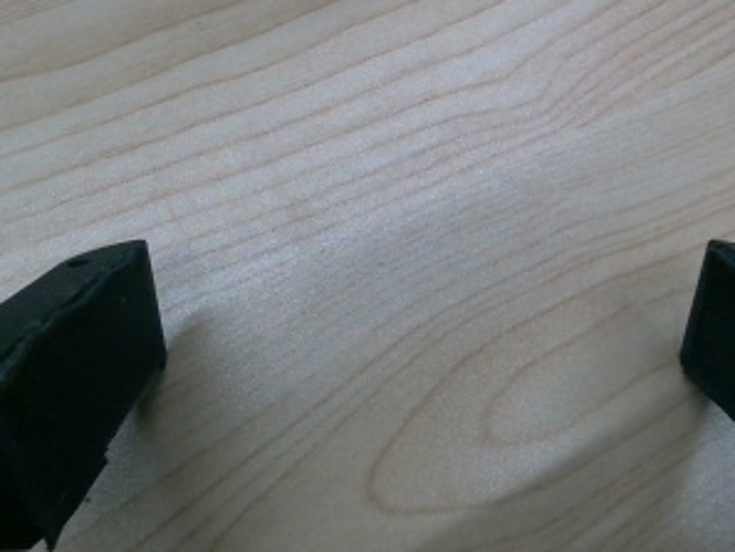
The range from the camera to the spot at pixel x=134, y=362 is 7.9 centimetres.
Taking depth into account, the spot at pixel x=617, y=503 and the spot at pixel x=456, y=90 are 9.0 centimetres apart.
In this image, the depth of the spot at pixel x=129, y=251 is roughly 7.9 centimetres.
